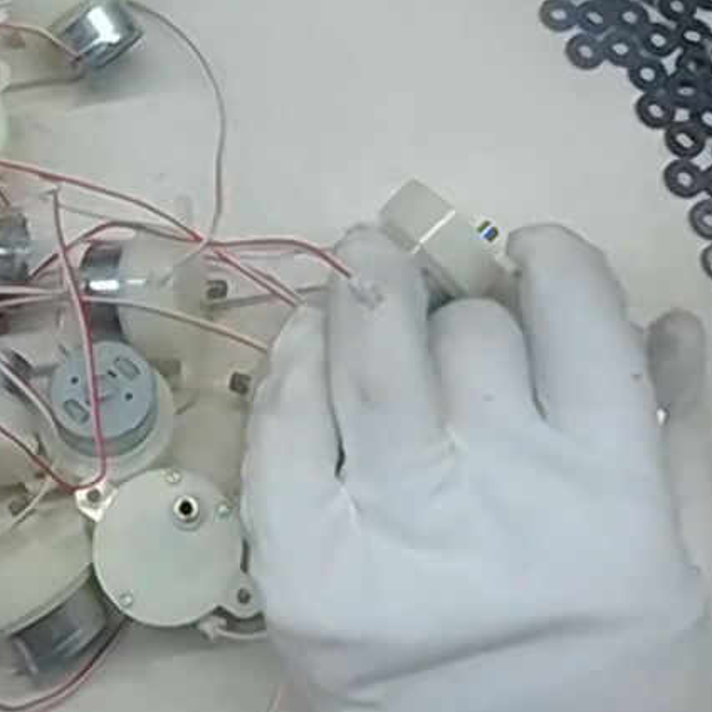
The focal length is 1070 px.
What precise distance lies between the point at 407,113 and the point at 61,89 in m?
0.096

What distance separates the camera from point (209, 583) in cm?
23.7

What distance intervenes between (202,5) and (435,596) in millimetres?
173

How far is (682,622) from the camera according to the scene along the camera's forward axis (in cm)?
22.1

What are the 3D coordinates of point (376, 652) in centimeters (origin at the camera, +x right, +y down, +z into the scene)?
(0.3, 5.3, 20.9)

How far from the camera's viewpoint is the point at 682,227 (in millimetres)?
302

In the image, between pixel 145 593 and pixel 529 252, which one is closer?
pixel 145 593

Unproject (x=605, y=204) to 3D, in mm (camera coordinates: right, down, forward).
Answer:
(66, -42, 300)

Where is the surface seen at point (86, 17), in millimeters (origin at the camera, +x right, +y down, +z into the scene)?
(-70, -89, 266)

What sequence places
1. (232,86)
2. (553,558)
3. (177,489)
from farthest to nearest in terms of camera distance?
(232,86)
(177,489)
(553,558)

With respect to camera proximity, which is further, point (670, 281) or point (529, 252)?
point (670, 281)

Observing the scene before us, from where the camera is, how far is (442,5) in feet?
1.004

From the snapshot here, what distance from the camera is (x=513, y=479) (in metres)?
0.220

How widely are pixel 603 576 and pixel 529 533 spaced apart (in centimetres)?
1.4

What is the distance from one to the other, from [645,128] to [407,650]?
0.167m

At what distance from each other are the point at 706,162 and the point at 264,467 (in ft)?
0.533

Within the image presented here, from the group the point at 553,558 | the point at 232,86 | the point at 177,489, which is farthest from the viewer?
the point at 232,86

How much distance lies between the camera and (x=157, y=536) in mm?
238

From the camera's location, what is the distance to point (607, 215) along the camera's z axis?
0.981 feet

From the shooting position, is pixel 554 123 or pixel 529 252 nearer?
pixel 529 252

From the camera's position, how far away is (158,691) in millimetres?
256

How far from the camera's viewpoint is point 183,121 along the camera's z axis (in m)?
0.287

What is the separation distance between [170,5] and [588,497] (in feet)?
0.564
